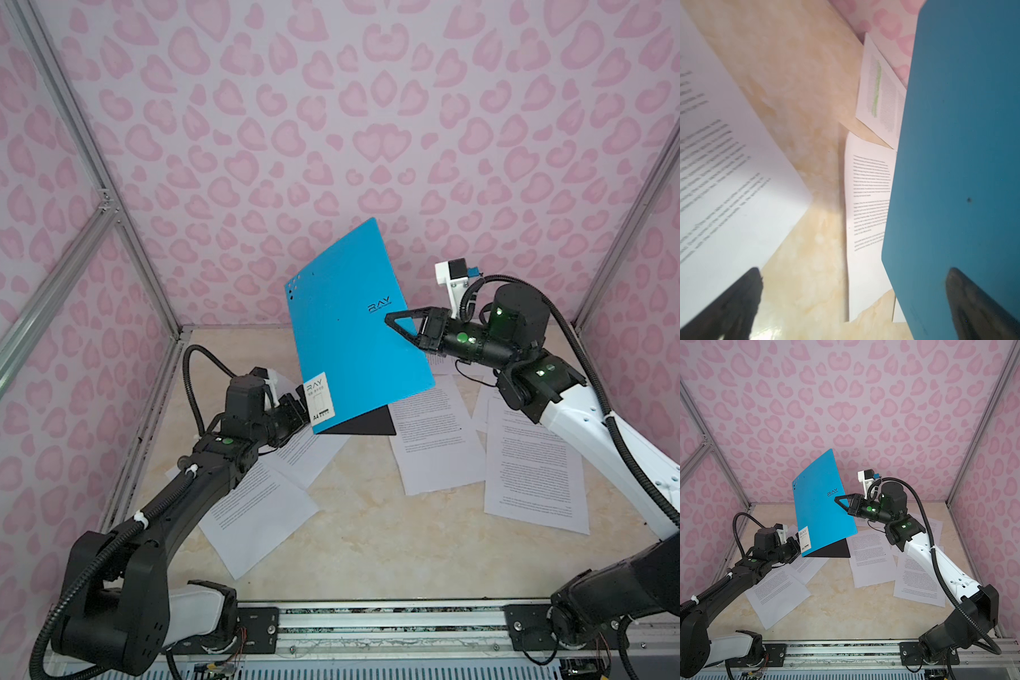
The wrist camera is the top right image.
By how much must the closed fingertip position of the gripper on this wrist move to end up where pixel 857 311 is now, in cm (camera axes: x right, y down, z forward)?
(1.3, 17.7, 23.4)

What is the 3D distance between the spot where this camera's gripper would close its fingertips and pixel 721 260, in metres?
0.157

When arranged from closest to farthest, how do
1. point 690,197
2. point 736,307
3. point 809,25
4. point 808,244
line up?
point 736,307 → point 690,197 → point 808,244 → point 809,25

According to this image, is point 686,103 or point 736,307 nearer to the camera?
point 736,307

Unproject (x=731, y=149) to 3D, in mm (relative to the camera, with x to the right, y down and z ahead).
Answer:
(-125, -20, 202)

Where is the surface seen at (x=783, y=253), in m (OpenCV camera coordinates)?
(-0.082, 0.096, 0.234)

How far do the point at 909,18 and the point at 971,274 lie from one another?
461 mm

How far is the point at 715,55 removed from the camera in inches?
7.86

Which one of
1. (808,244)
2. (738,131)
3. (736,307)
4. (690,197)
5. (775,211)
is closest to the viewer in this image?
(736,307)

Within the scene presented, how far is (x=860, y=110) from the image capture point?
1.274ft

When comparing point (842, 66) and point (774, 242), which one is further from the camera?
point (842, 66)

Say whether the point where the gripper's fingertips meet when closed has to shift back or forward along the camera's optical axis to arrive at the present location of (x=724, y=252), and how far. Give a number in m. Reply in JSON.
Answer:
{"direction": "forward", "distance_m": 0.094}

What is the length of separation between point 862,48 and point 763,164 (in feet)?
1.110

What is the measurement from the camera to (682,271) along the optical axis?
0.536 ft

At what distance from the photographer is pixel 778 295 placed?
0.737ft

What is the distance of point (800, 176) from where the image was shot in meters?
0.264

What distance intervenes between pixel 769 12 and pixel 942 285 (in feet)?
1.134

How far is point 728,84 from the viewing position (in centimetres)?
20.6

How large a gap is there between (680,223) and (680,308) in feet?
0.215

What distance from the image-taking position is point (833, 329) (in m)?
0.282

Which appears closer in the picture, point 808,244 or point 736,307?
point 736,307

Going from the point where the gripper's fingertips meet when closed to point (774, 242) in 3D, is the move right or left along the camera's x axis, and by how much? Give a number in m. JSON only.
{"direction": "left", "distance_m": 0.090}

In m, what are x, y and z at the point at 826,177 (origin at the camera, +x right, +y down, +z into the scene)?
(-0.037, 0.011, 0.300)

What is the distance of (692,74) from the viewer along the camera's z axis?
18.3 centimetres

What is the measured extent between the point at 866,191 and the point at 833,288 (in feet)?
0.546

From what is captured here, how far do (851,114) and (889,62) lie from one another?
0.244 meters

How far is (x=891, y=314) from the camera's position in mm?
409
